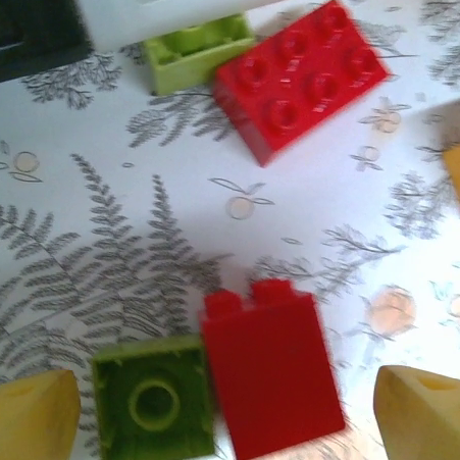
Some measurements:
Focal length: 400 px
<question>Gripper needs to face the lime green brick located at column 185, row 58. What's the shift across and up/down? No need to be exact. Tell me briefly.</question>
<answer>The move is 12 millimeters left and 69 millimeters up.</answer>
<question>In gripper-forward terms, how far away is the lime green brick located at column 185, row 58 from the tips? No need to be exact. Tell me briefly.</question>
<answer>I'd say 59 millimeters.</answer>
